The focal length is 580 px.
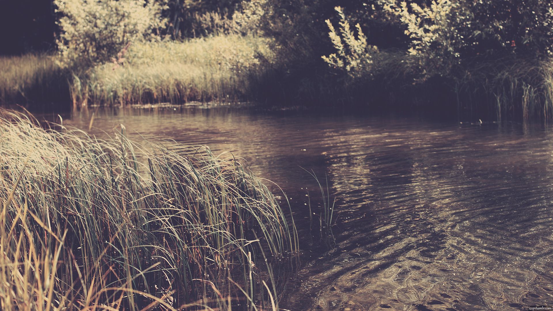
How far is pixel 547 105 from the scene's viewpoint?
454 inches

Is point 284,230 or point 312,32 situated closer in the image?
point 284,230

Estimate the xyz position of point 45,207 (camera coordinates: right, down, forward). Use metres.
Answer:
(-1.50, 0.34, 3.78)

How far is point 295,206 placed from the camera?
557 cm

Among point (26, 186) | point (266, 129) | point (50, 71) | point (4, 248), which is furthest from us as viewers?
point (50, 71)

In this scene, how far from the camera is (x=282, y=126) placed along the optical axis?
11891 millimetres

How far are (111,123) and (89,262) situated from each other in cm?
959

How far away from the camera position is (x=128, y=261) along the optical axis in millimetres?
3627

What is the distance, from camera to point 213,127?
1189 cm

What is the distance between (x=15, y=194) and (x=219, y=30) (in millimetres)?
27030

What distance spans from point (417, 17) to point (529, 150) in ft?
30.9

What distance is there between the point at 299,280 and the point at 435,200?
2.20 meters

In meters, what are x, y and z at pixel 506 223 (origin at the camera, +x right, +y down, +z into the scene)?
(1.86, 0.55, 4.68)

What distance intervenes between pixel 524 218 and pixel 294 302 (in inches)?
93.2

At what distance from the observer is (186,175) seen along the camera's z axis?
16.0 ft

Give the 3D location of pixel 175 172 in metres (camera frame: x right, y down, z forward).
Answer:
(-0.85, 0.14, 4.89)

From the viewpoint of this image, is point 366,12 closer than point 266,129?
No

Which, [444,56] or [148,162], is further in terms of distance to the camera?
[444,56]

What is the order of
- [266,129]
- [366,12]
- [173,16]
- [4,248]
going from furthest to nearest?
[173,16] → [366,12] → [266,129] → [4,248]

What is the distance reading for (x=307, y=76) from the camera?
16688mm

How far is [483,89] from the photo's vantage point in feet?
42.8

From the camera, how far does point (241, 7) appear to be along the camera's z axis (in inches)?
1283

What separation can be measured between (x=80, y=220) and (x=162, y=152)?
931mm
